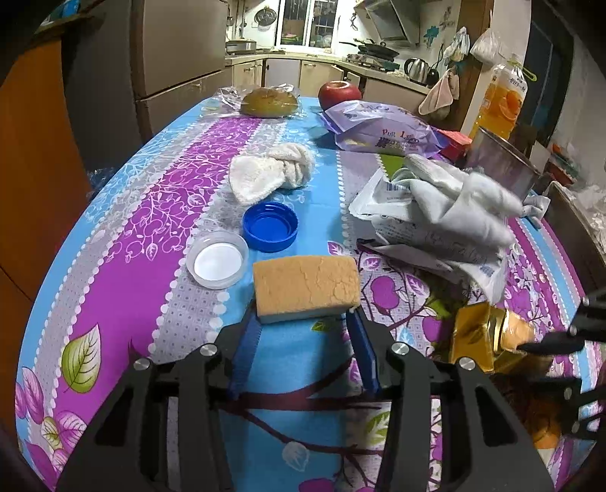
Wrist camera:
In camera depth, does carrying the purple bag located at x=382, y=128 to the blue cap located at x=269, y=227 take it farther from the lens or closer to the lens? Closer.
Benchmarked against the yellow sponge, is the white cloth located at x=270, y=170 farther or closer from the viewer's standpoint? Farther.
Seen from the wrist camera, is moving the purple bag located at x=382, y=128 toward the white cloth located at x=270, y=170 a move to the right or to the left? Left.
Using the wrist camera's axes, express the position of the apple located at x=339, y=92 relative to the white cloth located at x=270, y=170 as left/right, up/down and forward/back distances. Right by 8.6 centimeters, up by 21.4 centimeters, forward by 16.3 centimeters.
Going by the photo, to move the purple bag located at x=382, y=128 to where the blue cap located at x=269, y=227 is, would you go right or left? Left.
in the photo, does the purple bag located at x=382, y=128 have to go down or up to get to the yellow sponge? Down.
Is the blue cap located at x=269, y=227 wider than 6 centimeters across? Answer yes or no. No.
